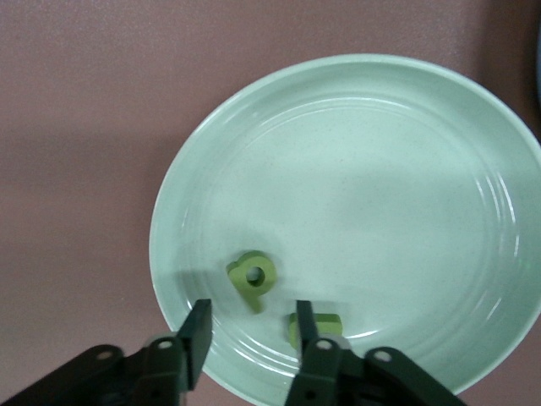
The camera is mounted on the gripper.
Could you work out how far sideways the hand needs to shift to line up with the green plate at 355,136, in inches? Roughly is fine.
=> right: 2 inches
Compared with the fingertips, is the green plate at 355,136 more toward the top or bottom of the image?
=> top
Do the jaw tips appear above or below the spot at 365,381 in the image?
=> above
